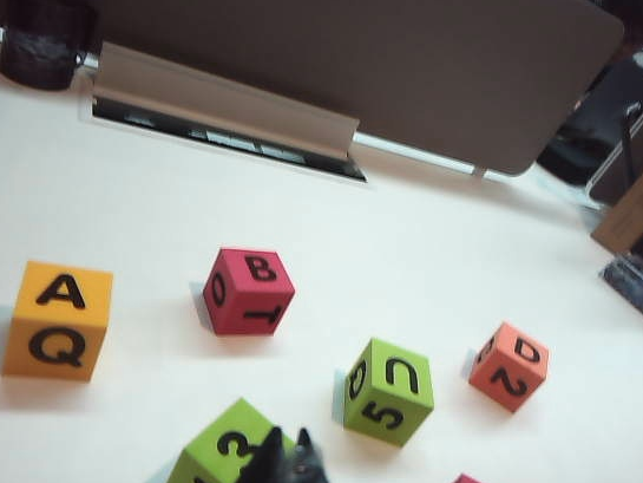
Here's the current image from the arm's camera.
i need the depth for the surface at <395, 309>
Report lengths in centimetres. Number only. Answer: 55.6
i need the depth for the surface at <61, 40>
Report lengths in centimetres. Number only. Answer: 60.3
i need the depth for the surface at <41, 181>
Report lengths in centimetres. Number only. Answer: 49.0
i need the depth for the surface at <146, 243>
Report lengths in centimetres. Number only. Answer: 47.8
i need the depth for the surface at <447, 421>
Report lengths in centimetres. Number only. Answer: 45.5
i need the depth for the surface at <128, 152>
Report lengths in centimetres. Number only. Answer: 58.5
